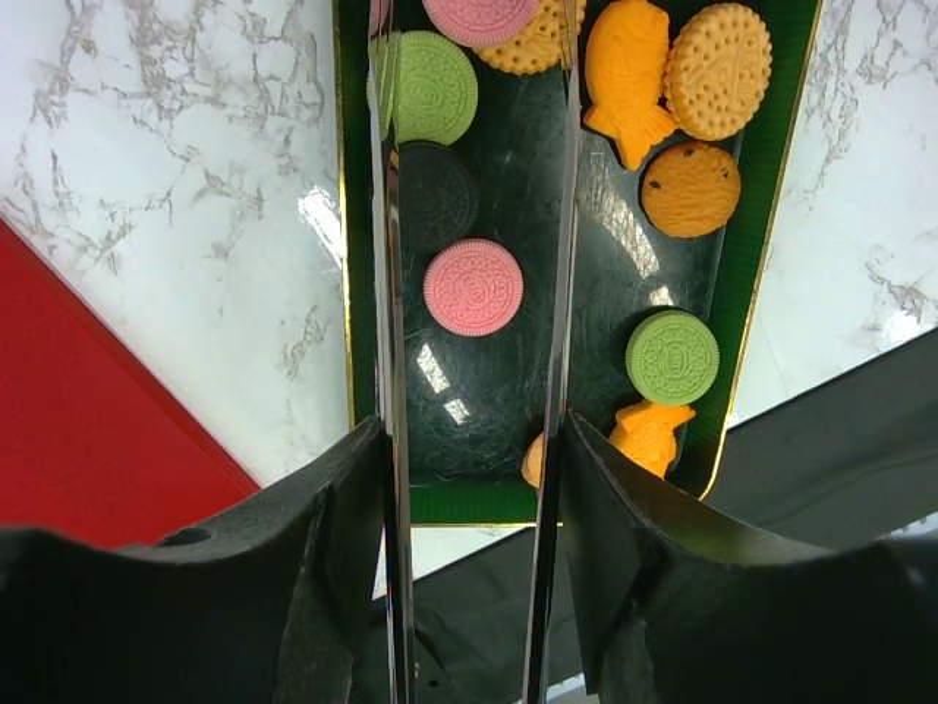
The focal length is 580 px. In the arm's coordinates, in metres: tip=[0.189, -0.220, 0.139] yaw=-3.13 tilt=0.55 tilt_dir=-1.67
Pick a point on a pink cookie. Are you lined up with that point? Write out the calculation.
Pink cookie: at (474, 285)
Where the gripper would land: (457, 310)
Error right in the image ≈ 0.008 m
Error up in the image ≈ 0.012 m
Image right, in the arm's axes = (cos(yaw), sin(yaw)) = (cos(-3.13), sin(-3.13)) = (-1.000, -0.012)
Image up, in the arm's axes = (-sin(yaw), cos(yaw)) = (0.012, -1.000)
Move = error right * image right + error up * image up = 0.008 * (-1.000, -0.012) + 0.012 * (0.012, -1.000) = (-0.008, -0.012) m
Target = tip + move = (0.189, -0.220) + (-0.008, -0.012) = (0.181, -0.232) m
Length of the move = sqrt((-0.008)^2 + (-0.012)^2) = 0.014 m
Lined up (within 0.02 m)? 0.014 < 0.02, so yes
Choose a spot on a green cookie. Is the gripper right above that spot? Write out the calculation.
Green cookie: at (671, 355)
Where the gripper would land: (457, 310)
Error right in the image ≈ 0.100 m
Error up in the image ≈ -0.023 m
Image right, in the arm's axes = (cos(yaw), sin(yaw)) = (cos(-3.13), sin(-3.13)) = (-1.000, -0.012)
Image up, in the arm's axes = (-sin(yaw), cos(yaw)) = (0.012, -1.000)
Move = error right * image right + error up * image up = 0.100 * (-1.000, -0.012) + (-0.023) * (0.012, -1.000) = (-0.100, 0.022) m
Target = tip + move = (0.189, -0.220) + (-0.100, 0.022) = (0.089, -0.198) m
Length of the move = sqrt((-0.100)^2 + 0.022^2) = 0.102 m
Lined up (within 0.02 m)? 0.102 >= 0.02, so no
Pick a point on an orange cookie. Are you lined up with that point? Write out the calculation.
Orange cookie: at (718, 69)
Where the gripper would land: (457, 310)
Error right in the image ≈ 0.103 m
Error up in the image ≈ 0.098 m
Image right, in the arm's axes = (cos(yaw), sin(yaw)) = (cos(-3.13), sin(-3.13)) = (-1.000, -0.012)
Image up, in the arm's axes = (-sin(yaw), cos(yaw)) = (0.012, -1.000)
Move = error right * image right + error up * image up = 0.103 * (-1.000, -0.012) + 0.098 * (0.012, -1.000) = (-0.102, -0.099) m
Target = tip + move = (0.189, -0.220) + (-0.102, -0.099) = (0.087, -0.319) m
Length of the move = sqrt((-0.102)^2 + (-0.099)^2) = 0.142 m
Lined up (within 0.02 m)? 0.142 >= 0.02, so no
